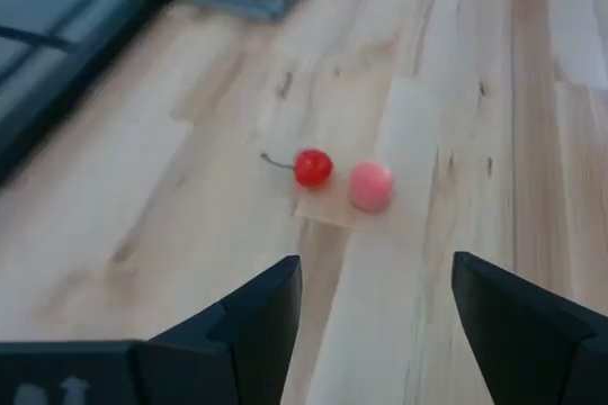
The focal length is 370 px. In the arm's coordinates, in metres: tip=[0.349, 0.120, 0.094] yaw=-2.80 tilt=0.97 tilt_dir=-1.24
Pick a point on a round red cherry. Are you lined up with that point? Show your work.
Round red cherry: at (311, 168)
Where the gripper would land, going straight down: (359, 352)
Gap right in the image ~ -0.029 m
Gap up in the image ~ 0.105 m
Image right, in the arm's axes = (cos(yaw), sin(yaw)) = (cos(-2.80), sin(-2.80)) = (-0.942, -0.335)
Image up, in the arm's axes = (-sin(yaw), cos(yaw)) = (0.335, -0.942)
Move = gap right * image right + gap up * image up = -0.029 * (-0.942, -0.335) + 0.105 * (0.335, -0.942) = (0.062, -0.089) m
New position = tip + move = (0.349, 0.120) + (0.062, -0.089) = (0.411, 0.031) m
Distance to move = sqrt(0.062**2 + (-0.089)**2) = 0.108 m
Lined up (within 0.02 m)? 0.108 >= 0.02, so no
